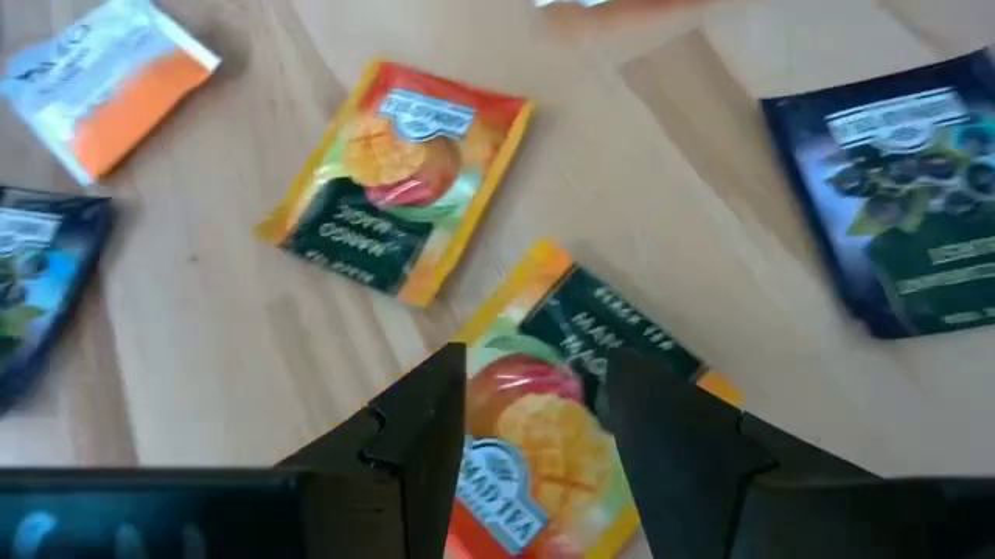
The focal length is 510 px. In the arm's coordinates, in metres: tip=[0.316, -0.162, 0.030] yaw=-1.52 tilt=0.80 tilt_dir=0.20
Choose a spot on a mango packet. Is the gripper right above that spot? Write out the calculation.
Mango packet: at (535, 420)
Going straight down, the gripper lands at: (554, 394)
Offset right in the picture: about -0.005 m
Offset up in the picture: about -0.007 m
Picture right, in the arm's axes = (cos(yaw), sin(yaw)) = (cos(-1.52), sin(-1.52)) = (0.051, -0.999)
Picture up, in the arm's axes = (-sin(yaw), cos(yaw)) = (0.999, 0.051)
Move = offset right * picture right + offset up * picture up = -0.005 * (0.051, -0.999) + (-0.007) * (0.999, 0.051) = (-0.007, 0.005) m
New position = tip + move = (0.316, -0.162) + (-0.007, 0.005) = (0.309, -0.157) m
Length of the move = sqrt((-0.007)^2 + 0.005^2) = 0.009 m
Lined up (within 0.02 m)? 0.009 < 0.02, so yes
